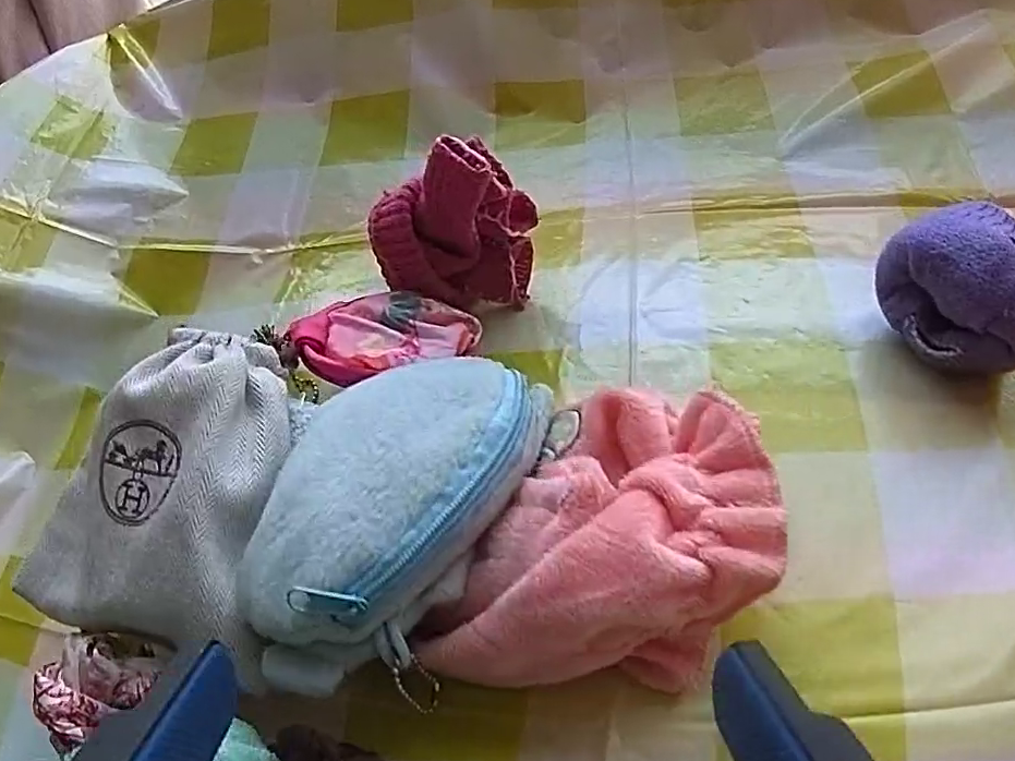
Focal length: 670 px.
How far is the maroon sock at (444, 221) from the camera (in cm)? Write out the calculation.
Physical size ≈ 7.1 cm
Endpoints: (369, 213), (533, 232)
Size in the image = sqrt((533 - 369)^2 + (232 - 213)^2) = 165 px
Depth = focal length * physical size / size in the image = 670 * 7.1 / 165 = 28.8 cm
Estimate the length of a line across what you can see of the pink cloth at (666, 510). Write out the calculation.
Physical size ≈ 9.3 cm
Endpoints: (541, 685), (742, 405)
Size in the image = sqrt((742 - 541)^2 + (685 - 405)^2) = 345 px
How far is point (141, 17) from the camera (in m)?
0.418
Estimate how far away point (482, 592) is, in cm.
16.9
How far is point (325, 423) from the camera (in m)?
0.194
